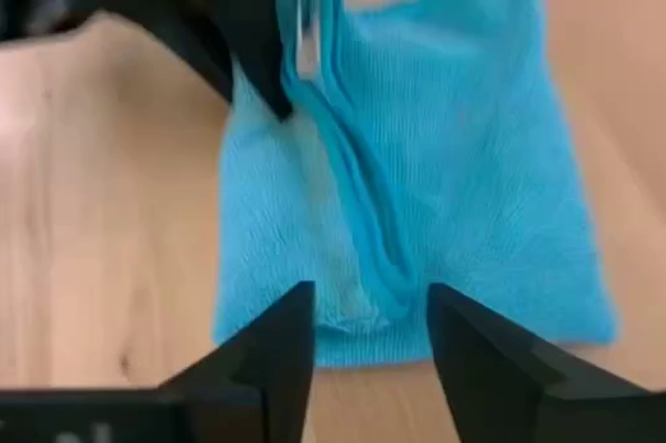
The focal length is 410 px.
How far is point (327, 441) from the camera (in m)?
0.134
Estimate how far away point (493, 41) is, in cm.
16.6
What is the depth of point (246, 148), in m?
0.157
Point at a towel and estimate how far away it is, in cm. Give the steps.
Location: (445, 178)
Opposite edges: (220, 183), (580, 183)
Apparent size = 580 - 220 = 360 px
Actual size: about 12.9 cm
Depth = focal length * actual size / apparent size = 410 * 12.9 / 360 = 14.7 cm
